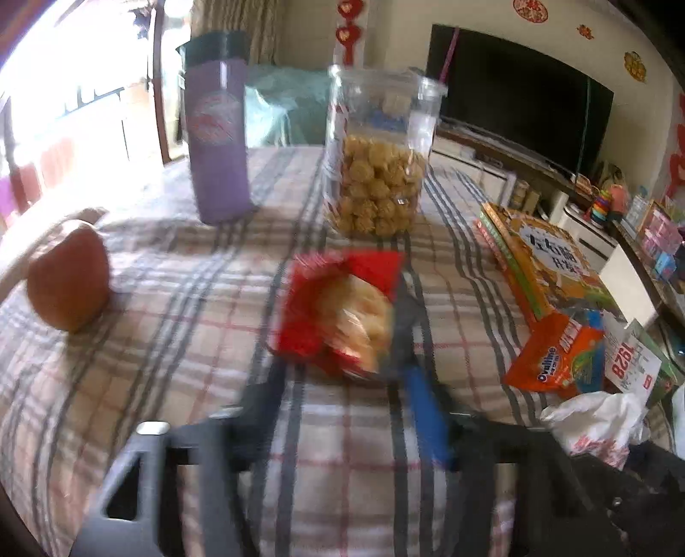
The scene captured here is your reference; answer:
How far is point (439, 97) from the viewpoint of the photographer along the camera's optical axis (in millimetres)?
137

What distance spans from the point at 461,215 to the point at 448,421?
0.227 metres

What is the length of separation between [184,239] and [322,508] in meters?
0.199

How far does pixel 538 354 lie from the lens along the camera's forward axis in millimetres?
104

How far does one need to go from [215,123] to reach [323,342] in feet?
0.590

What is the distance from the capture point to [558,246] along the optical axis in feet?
0.599

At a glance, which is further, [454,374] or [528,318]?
[528,318]

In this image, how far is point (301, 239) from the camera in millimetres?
186

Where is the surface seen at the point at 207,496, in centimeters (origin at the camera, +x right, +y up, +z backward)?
(-3.0, -4.4, -3.8)

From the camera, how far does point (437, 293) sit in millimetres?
159

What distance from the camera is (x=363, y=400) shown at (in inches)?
4.21

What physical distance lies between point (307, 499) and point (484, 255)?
207 millimetres

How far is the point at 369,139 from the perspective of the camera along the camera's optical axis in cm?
14.8

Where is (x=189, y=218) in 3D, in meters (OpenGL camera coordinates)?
(-0.141, 0.067, -0.198)

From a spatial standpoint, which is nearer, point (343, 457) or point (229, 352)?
point (343, 457)

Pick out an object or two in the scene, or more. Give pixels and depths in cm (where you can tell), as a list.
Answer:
- orange book (544,257): 16.5 cm
- clear cookie jar (377,159)
- TV (514,94)
- open red snack bag (338,309): 9.7 cm
- orange Ovaltine pack (557,360): 9.8 cm
- plaid tablecloth (171,334): 11.8 cm

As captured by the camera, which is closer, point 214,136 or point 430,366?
point 430,366

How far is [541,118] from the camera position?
926 mm
